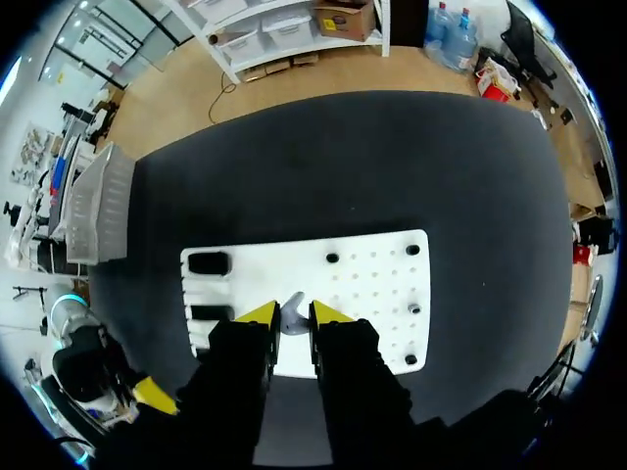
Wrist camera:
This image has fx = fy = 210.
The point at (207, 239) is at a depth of 248 millimetres.
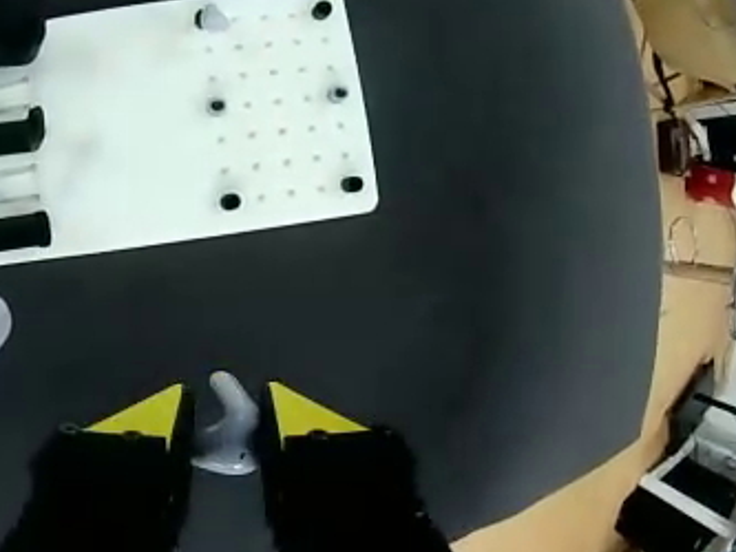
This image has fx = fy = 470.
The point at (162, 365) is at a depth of 284 millimetres.
